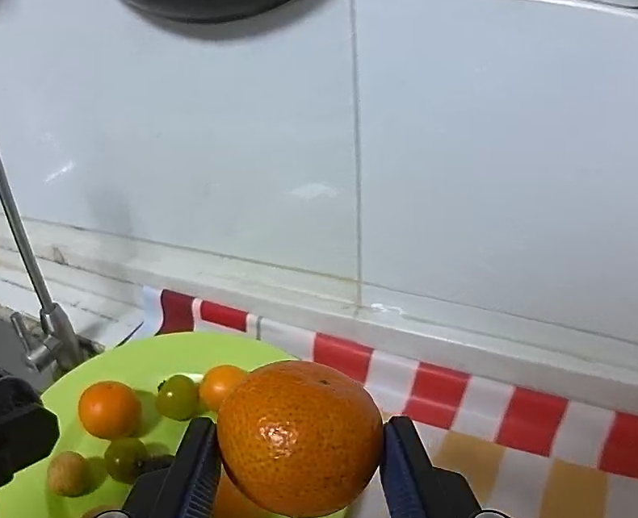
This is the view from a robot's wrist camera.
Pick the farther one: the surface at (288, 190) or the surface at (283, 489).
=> It would be the surface at (288, 190).
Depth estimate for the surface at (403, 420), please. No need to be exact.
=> The camera is 4 inches from the surface at (403, 420).
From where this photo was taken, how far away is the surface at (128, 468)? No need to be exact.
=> Depth: 10 inches.
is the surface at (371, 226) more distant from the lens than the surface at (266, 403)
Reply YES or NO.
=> YES.
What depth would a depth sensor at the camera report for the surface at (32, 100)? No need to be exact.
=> Approximately 15 inches.
